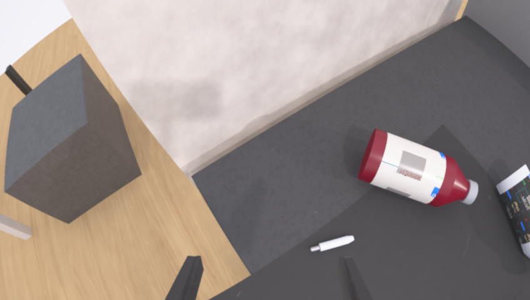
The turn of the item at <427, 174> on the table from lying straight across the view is 25°.
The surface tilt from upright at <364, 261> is 90°.
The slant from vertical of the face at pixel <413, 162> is 73°.
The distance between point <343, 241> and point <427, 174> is 12 cm.
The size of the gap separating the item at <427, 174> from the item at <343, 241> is 6 cm.
